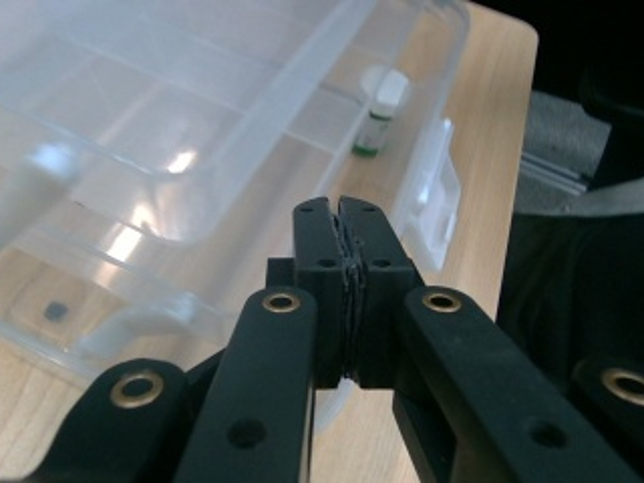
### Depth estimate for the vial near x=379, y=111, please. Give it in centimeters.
31.2cm

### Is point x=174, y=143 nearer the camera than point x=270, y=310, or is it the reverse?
point x=270, y=310

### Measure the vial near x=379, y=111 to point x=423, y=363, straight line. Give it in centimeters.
26.7cm

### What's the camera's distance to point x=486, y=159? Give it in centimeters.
37.8cm

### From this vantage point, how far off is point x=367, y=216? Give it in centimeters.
11.9cm

